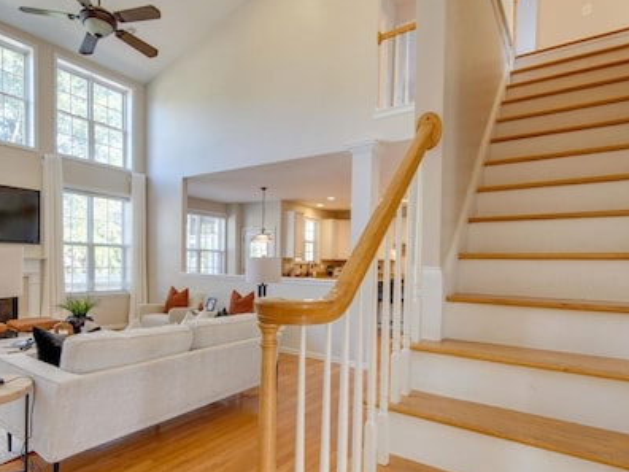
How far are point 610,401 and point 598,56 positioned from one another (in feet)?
10.6

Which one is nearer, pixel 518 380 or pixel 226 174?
pixel 518 380

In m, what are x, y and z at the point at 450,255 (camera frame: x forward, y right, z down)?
(1.98, 0.60, 0.10)

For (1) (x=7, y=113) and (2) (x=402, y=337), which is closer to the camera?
(2) (x=402, y=337)

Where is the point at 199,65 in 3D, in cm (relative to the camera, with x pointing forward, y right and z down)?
(676, -197, -278)

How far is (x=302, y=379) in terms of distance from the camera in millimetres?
988

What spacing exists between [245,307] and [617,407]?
385cm

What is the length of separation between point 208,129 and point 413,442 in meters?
6.01

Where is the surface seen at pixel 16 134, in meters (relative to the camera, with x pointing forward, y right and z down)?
(5.62, -4.52, -1.54)

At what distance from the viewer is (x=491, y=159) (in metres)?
2.68

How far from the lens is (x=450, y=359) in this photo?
5.24 feet

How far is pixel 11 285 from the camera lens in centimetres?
186

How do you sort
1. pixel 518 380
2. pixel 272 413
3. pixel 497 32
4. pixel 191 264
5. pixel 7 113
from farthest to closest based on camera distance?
pixel 191 264, pixel 7 113, pixel 497 32, pixel 518 380, pixel 272 413

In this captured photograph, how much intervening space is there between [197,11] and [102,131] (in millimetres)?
2580

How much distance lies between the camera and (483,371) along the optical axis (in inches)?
61.0

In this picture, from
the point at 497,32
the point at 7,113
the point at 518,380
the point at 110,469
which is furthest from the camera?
the point at 7,113

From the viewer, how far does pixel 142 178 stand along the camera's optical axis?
282 inches

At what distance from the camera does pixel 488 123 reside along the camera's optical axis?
280 centimetres

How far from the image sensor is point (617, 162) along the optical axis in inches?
94.1

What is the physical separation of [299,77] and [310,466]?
4.76 m

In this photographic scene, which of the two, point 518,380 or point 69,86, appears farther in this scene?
point 69,86

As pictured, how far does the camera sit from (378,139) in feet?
15.8

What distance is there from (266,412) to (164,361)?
189 cm
